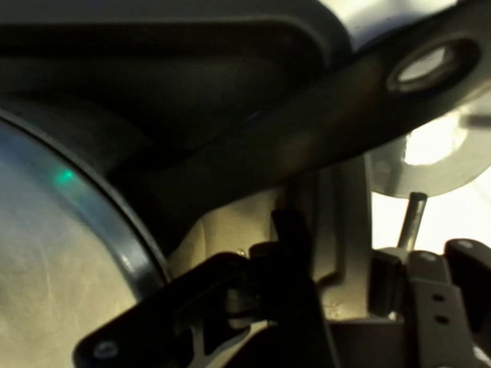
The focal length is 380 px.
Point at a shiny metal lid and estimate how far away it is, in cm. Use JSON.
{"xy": [19, 252], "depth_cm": 11.5}
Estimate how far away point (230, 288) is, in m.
0.11
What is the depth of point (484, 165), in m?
0.18
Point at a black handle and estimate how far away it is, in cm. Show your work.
Location: (358, 108)
Edges: (325, 76), (364, 151)
Span in the image = √((364 − 325)² + (151 − 76)²) = 85 px
Real span ≈ 1.9 cm
Distance from the camera = focal length × real span ÷ span in the image = 380 × 1.9 ÷ 85 = 8.5 cm
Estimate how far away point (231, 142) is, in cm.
9.7
